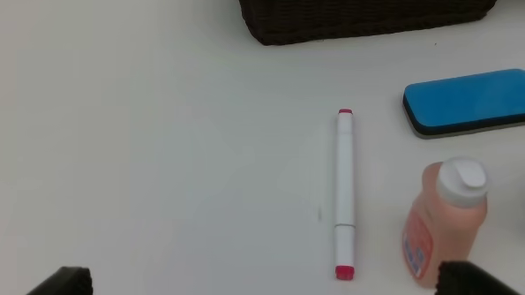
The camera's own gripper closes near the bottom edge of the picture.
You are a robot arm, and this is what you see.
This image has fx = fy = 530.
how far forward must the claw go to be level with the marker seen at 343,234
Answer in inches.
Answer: Still 9.0 inches.
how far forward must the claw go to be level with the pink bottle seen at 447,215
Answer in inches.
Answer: Still 6.4 inches.
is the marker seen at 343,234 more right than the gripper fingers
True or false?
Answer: True
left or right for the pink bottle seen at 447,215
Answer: Hmm, right.
